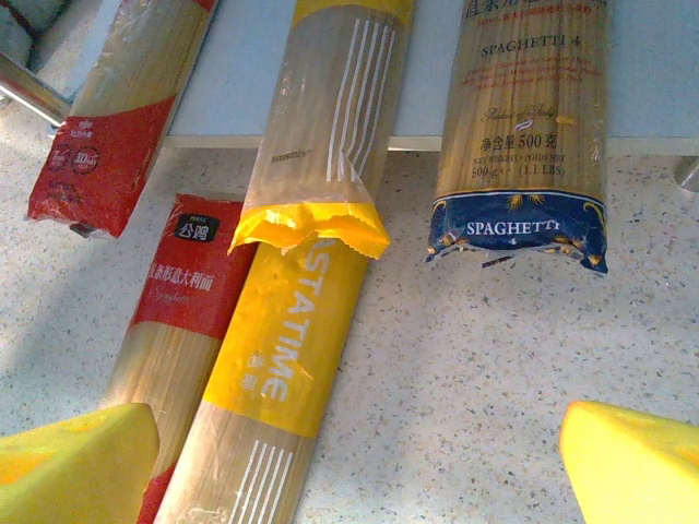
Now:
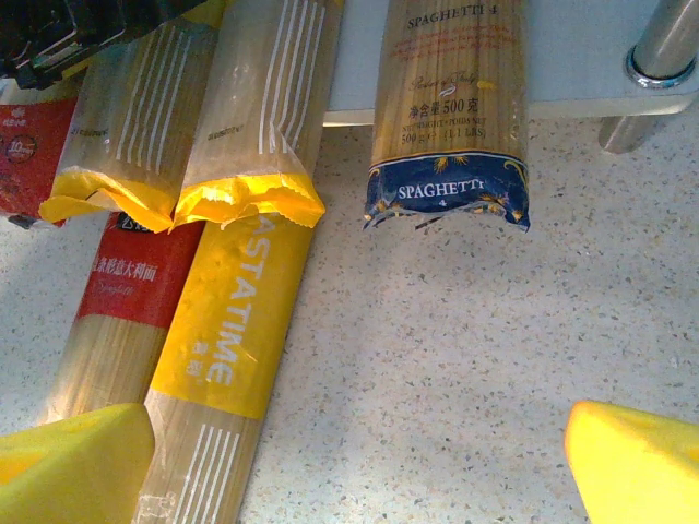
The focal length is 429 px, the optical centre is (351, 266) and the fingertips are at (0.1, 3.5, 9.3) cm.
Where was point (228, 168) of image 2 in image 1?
[293, 193]
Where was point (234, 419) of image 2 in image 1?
[287, 437]
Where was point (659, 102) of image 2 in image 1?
out of view
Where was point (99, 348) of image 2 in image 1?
[154, 355]
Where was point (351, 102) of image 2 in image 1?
[417, 127]
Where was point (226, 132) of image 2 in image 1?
[292, 156]
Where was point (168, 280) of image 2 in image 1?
[224, 290]
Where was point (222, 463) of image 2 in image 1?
[274, 481]
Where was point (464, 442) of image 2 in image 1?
[529, 477]
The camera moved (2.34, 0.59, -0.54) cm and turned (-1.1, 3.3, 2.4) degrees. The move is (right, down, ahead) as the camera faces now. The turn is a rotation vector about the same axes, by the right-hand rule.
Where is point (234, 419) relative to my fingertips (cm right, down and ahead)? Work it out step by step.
Same point in image 1: (287, 437)
Lens distortion: small
Without the rotation = (287, 437) rotated by (1.1, -3.3, -2.4) degrees = (269, 432)
Disparity in x = 269 - 234 = 35 px
Pixels from centre = 269 - 351 = -82 px
Depth = (focal length × move right - pixels from centre × move ahead) / disparity = (429 × 2.34 - (-82) × (-0.54)) / 35 = (1003.86 - 44.28) / 35 = 959.58 / 35 = 27.4 cm
Right of the camera = (x - centre x) × depth / focal length = (234 - 351) × 27.4 / 429 = -7.5 cm
Down from the camera = (y - centre y) × depth / focal length = (419 - 266) × 27.4 / 429 = 9.8 cm
From the fingertips = (right, down, depth) - fingertips = (-7.5, 9.8, 27.4) - (0.1, 3.5, 9.3) = (-7.6, 6.3, 18.1) cm
Between the fingers? no
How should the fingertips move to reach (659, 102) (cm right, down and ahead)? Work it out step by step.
Same point in image 1: out of view, so can't triangulate
Depth ≈ 21.3 cm
Right of the camera ≈ 15.5 cm
Down from the camera ≈ -8.3 cm
From the fingertips = (right, down, depth) - fingertips = (15.5, -8.3, 21.3) - (0.1, 3.5, 9.3) = (15.4, -11.8, 12.0) cm
Between the fingers? no
